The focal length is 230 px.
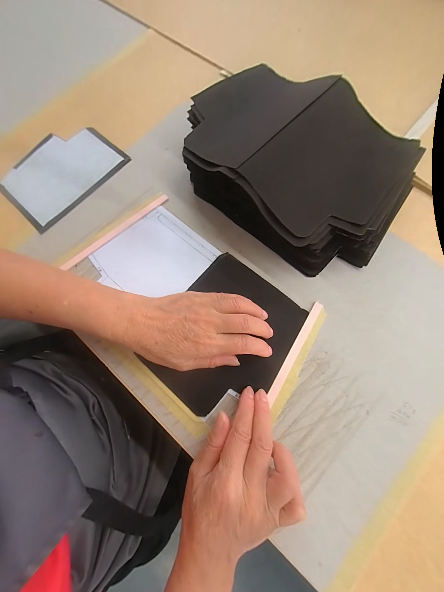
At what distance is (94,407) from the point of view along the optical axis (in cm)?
30.8

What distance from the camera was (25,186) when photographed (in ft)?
1.13

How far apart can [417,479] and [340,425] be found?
0.09 meters

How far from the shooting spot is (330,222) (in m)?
0.26

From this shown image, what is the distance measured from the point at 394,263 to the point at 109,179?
416 mm

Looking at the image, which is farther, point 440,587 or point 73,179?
point 73,179

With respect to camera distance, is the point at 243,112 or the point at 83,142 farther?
the point at 83,142

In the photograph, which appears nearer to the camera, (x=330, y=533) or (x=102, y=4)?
(x=330, y=533)

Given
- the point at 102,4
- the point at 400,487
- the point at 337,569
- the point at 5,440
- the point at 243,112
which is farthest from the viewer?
the point at 102,4

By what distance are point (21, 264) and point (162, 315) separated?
5.86 inches

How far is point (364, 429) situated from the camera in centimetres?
24.5

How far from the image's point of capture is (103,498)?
24.8 cm

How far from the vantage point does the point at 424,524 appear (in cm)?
22.4

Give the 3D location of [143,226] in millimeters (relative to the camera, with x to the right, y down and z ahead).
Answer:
(-112, -98, 323)

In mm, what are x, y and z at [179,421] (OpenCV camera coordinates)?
(-48, 140, 254)

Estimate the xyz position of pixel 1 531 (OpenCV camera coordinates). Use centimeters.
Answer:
(-15.0, 15.9, 15.5)

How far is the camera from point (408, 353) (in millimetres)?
268

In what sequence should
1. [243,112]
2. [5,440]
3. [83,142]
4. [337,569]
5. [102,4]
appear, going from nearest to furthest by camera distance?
[5,440], [337,569], [243,112], [83,142], [102,4]

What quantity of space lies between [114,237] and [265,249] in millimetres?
208

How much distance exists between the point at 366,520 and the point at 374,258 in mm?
282

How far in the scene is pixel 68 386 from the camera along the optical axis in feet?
1.01

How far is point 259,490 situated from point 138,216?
0.34 metres

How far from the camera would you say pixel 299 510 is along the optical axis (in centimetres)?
19.7
